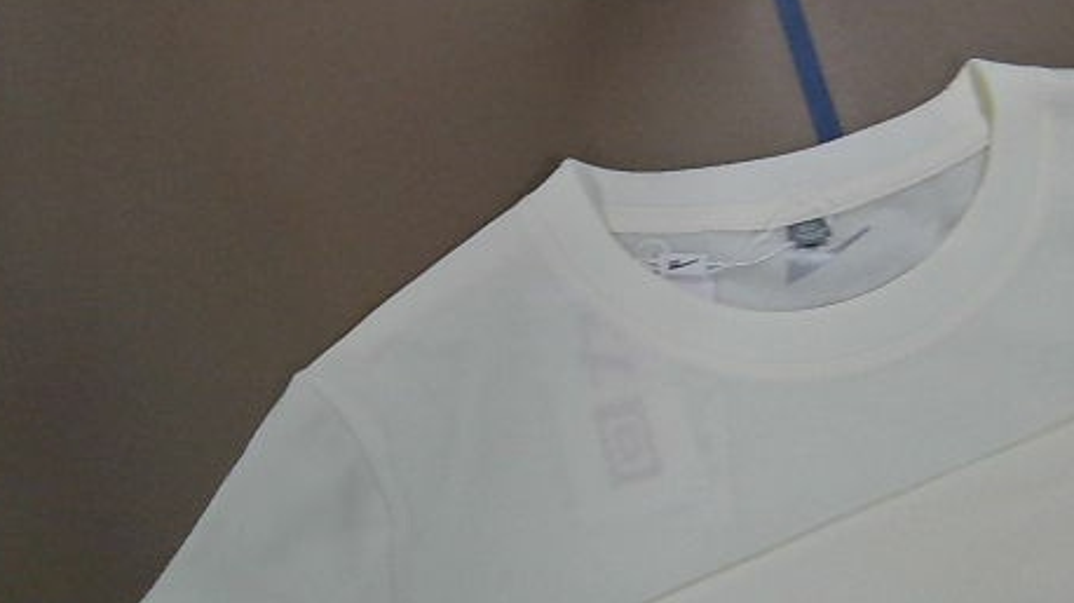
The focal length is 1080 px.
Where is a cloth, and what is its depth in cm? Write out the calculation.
Pixel: (594, 414)
Edge pixels: (504, 214), (679, 588)
Size in pixels = sqrt((679 - 504)**2 + (588 - 214)**2) = 413 px
Physical size ~ 15.4 cm
Depth = focal length * physical size / size in pixels = 1080 * 15.4 / 413 = 40.3 cm
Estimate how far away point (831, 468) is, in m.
0.390
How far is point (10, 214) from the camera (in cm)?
44.9
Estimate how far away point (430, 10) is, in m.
0.463
